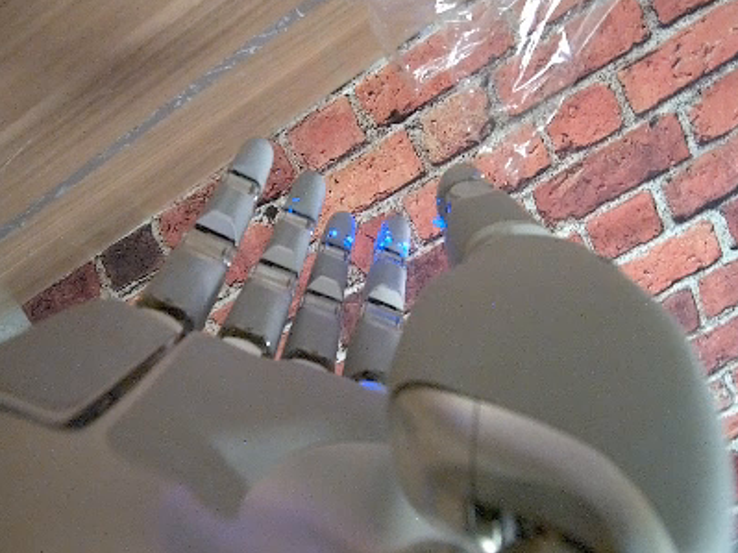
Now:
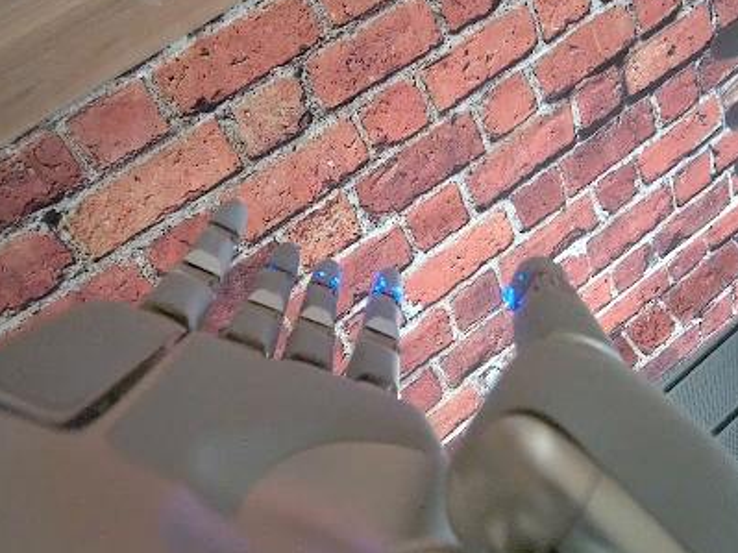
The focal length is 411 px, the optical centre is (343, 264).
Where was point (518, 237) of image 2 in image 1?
[728, 254]
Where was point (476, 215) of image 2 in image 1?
[672, 226]
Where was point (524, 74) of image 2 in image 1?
out of view
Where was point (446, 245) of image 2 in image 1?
[632, 257]
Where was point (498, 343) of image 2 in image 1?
hidden
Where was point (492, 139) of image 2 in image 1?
[702, 142]
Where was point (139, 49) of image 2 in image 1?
[349, 70]
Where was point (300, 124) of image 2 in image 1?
[483, 132]
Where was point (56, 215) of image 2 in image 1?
[274, 210]
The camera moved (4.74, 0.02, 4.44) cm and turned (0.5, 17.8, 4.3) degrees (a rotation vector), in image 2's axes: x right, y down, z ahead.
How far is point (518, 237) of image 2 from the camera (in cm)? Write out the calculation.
Match in image 1: (728, 254)
Lens distortion: small
Corrected for the turn = (728, 254) rotated by (-0.5, -17.8, -4.3) degrees = (536, 240)
Shift in x = 536 - 518 = 18 px
Pixels from centre = 536 - 343 = 193 px
Depth = (focal length · move right - pixels from centre · move ahead) / shift = (411 · 4.74 - 193 · 4.44) / 18 = (1948.14 - 856.92) / 18 = 1091.22 / 18 = 60.6 cm
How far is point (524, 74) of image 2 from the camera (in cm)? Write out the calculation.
Match in image 1: out of view, so can't triangulate
Depth ≈ 55.5 cm
